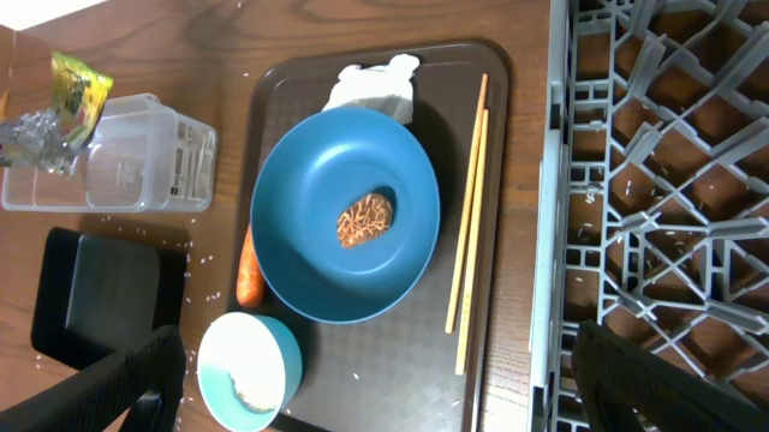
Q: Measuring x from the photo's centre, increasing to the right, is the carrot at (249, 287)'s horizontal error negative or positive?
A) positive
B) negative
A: B
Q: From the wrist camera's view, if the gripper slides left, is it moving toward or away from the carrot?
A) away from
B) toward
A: B
